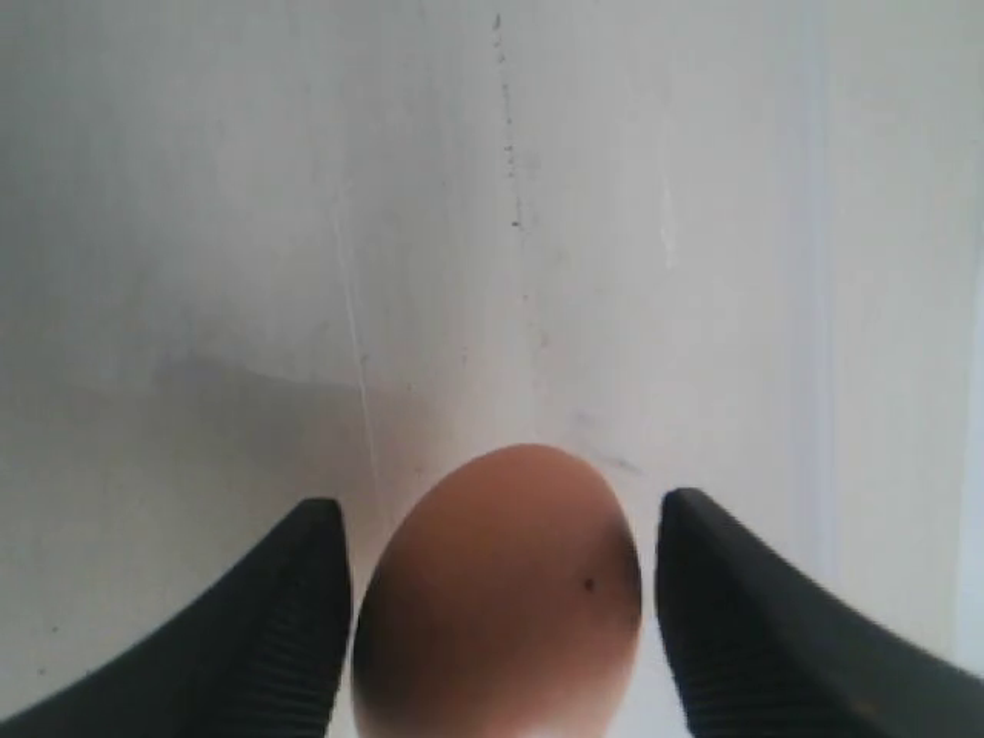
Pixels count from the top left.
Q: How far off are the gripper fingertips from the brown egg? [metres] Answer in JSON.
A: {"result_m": 0.018}
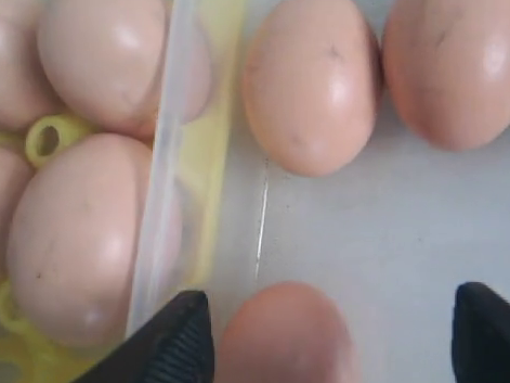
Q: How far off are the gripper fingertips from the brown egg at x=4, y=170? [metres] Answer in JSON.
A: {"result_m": 0.105}
